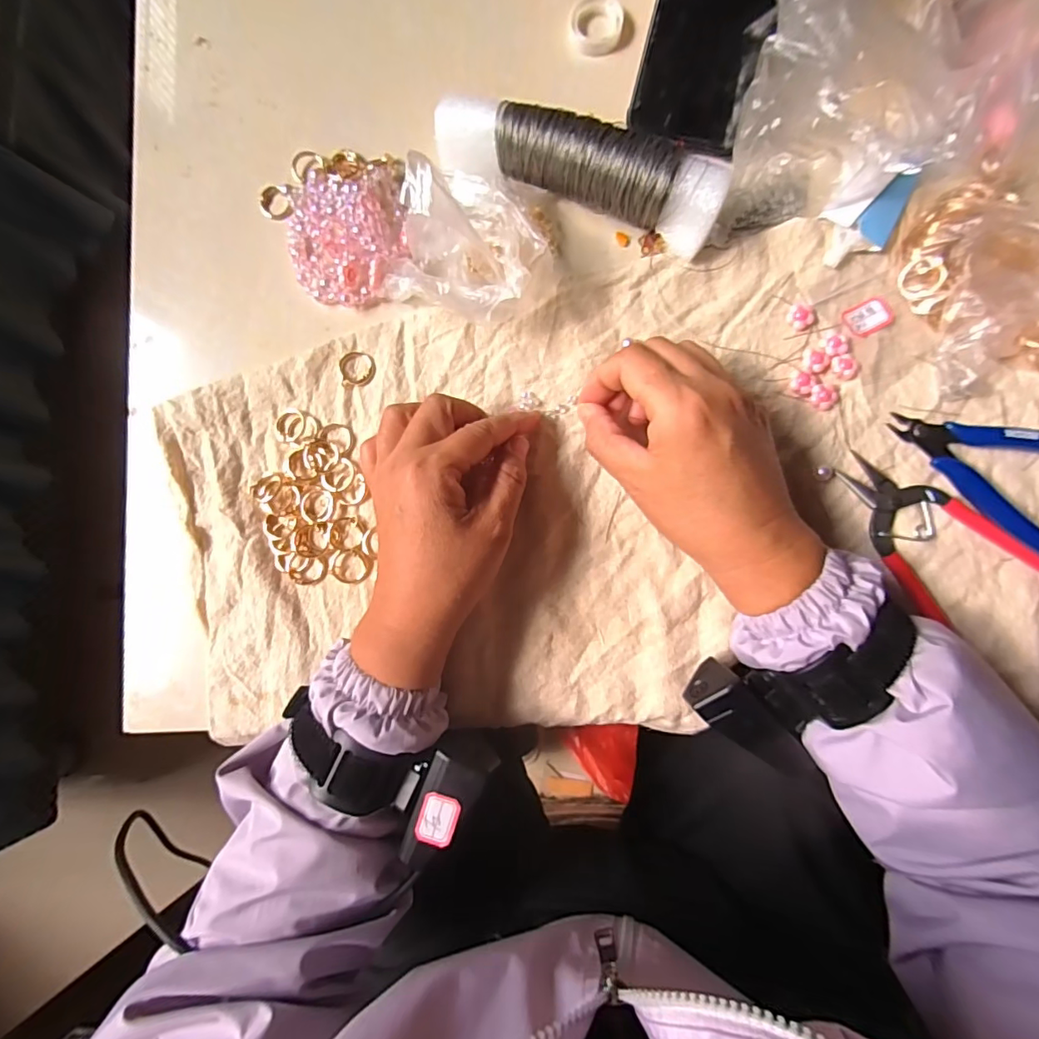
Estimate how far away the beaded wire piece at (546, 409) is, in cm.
31.7
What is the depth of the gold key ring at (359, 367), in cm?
32.7
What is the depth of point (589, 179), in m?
0.287
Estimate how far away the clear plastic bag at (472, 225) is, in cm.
30.8
